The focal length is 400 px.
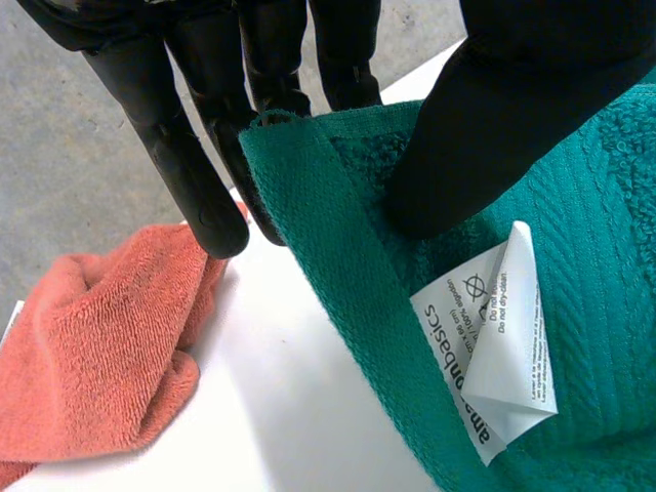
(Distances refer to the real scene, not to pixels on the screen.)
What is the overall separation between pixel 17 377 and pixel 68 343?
116 millimetres

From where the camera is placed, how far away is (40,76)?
1.538 ft

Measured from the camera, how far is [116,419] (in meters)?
0.223

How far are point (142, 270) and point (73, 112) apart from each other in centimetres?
36.9

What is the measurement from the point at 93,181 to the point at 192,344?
1.132 feet

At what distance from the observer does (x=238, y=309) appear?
31.8 cm

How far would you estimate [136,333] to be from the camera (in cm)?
22.8

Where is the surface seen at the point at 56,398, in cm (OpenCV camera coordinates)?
(-15.3, 8.4, 22.3)

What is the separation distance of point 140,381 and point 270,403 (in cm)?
7.5

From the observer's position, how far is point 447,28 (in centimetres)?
68.3

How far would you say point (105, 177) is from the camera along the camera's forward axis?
1.743 ft

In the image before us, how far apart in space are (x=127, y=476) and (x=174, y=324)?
9.0 centimetres

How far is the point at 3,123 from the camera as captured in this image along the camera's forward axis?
1.534 feet

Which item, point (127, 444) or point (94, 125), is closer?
point (127, 444)

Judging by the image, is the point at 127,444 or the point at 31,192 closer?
the point at 127,444

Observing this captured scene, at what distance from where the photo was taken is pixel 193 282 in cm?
26.4

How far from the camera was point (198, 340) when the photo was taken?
0.306 meters

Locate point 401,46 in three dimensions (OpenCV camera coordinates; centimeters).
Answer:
(11.9, -33.3, 65.7)

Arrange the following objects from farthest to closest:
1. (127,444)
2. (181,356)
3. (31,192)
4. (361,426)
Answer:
1. (31,192)
2. (181,356)
3. (127,444)
4. (361,426)

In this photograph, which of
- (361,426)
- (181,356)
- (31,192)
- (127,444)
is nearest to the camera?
(361,426)

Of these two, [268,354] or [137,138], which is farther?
[137,138]

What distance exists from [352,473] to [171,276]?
0.526ft

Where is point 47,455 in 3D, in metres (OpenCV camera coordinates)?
(-0.166, 0.122, 0.235)
